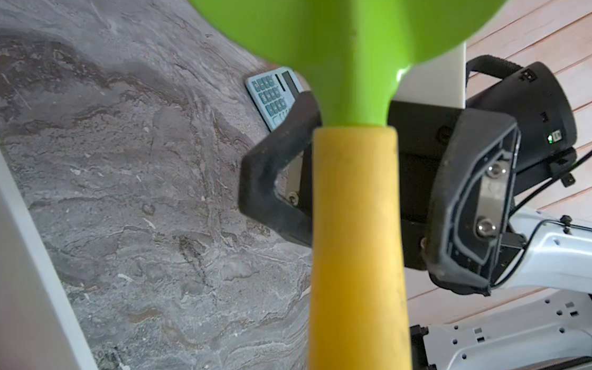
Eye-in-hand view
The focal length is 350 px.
Input: Compute the depth of the point at (403, 361) in camera coordinates. Tell me briefly.
Output: The camera is 7.2 cm from the point at (403, 361).
Input: Quick one: how much further out is the point at (213, 291) than the point at (125, 354)? Tell me briefly.
Output: 9.3 cm more distance.
Input: How far is the point at (60, 16) from me, looking through this camera? Tell me briefly.
Output: Depth: 36.1 cm.
Input: Which one's further back, the point at (431, 159) or the point at (171, 333)? Tell me briefly.
Output: The farther one is the point at (171, 333).
